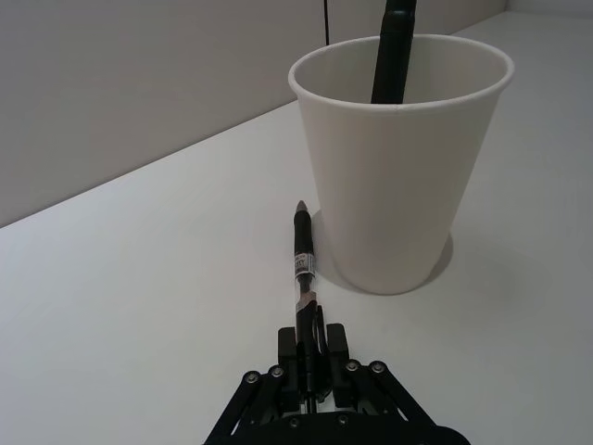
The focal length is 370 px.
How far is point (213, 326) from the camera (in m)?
0.196
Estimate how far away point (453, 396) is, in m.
0.149
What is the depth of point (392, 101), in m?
0.177
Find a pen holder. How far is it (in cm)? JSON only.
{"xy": [392, 164], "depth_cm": 13.8}
